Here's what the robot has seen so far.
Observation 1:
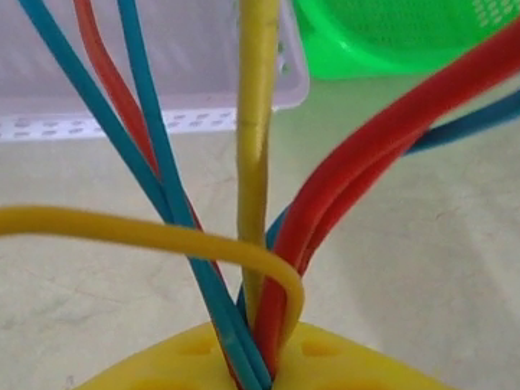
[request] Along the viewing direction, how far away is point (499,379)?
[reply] 16.9 inches
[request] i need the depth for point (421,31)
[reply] 19.1 inches
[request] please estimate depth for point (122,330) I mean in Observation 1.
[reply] 13.2 inches
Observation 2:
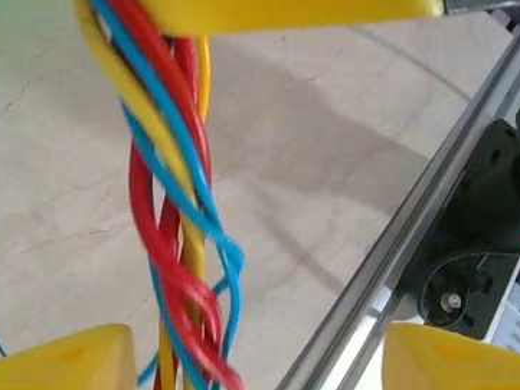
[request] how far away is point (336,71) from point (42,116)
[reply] 9.2 inches
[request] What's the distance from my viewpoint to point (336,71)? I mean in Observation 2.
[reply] 18.3 inches
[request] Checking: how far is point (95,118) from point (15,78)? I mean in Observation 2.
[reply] 2.3 inches
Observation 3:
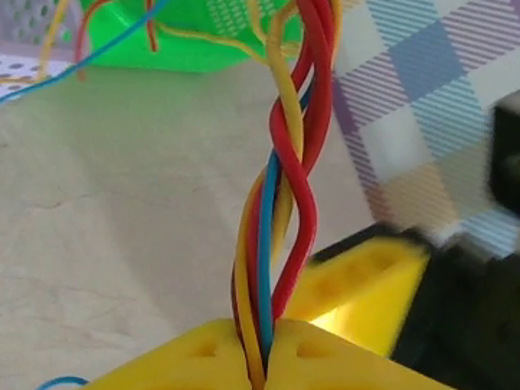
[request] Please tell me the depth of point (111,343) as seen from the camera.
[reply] 15.5 inches
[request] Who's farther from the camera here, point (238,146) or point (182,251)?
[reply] point (238,146)
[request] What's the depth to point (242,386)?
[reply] 2.8 inches
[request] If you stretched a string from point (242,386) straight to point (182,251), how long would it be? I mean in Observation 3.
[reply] 15.9 inches
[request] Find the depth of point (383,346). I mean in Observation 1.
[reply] 15.7 inches
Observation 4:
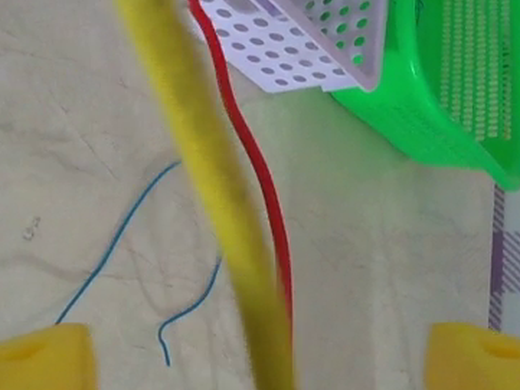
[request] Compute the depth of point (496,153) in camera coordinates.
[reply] 21.3 inches
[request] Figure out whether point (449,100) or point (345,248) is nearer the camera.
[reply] point (345,248)
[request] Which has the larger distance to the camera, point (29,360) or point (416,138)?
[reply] point (416,138)
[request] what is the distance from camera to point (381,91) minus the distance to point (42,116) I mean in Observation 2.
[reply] 4.5 inches
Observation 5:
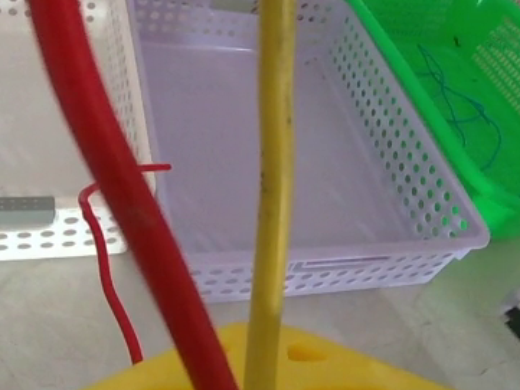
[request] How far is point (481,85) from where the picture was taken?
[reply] 28.8 inches
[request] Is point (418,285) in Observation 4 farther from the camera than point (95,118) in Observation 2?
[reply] yes
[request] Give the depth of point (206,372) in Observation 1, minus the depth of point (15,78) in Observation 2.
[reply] -11.2 inches
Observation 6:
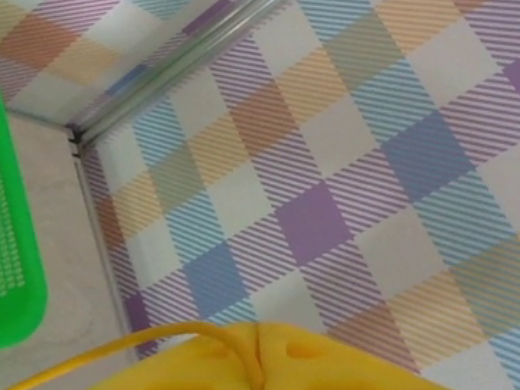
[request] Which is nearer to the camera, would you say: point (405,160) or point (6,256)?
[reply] point (6,256)
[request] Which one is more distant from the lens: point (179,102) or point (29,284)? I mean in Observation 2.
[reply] point (29,284)
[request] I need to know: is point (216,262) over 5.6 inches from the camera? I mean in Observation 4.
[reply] yes
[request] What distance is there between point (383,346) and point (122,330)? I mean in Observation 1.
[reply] 7.0 inches
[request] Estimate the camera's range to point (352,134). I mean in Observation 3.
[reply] 33.6 inches
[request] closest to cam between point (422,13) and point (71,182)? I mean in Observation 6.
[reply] point (422,13)
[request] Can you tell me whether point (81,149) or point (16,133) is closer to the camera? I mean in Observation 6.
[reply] point (16,133)
